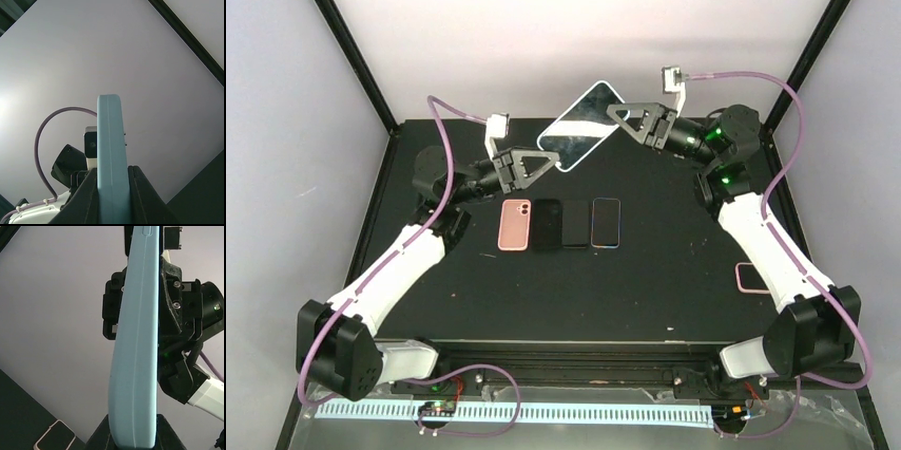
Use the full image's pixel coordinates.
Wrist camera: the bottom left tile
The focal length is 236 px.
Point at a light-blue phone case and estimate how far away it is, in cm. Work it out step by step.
Pixel: (134, 348)
Edges: (116, 337), (157, 337)
Size in the image = 157 - 116 = 41 px
Actual size ≈ 1.3 cm
Distance from the camera = focal length · actual size / size in the image = 236 · 1.3 / 41 = 7.5 cm
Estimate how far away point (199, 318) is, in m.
0.235
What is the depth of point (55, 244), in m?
0.702
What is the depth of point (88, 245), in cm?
69.9
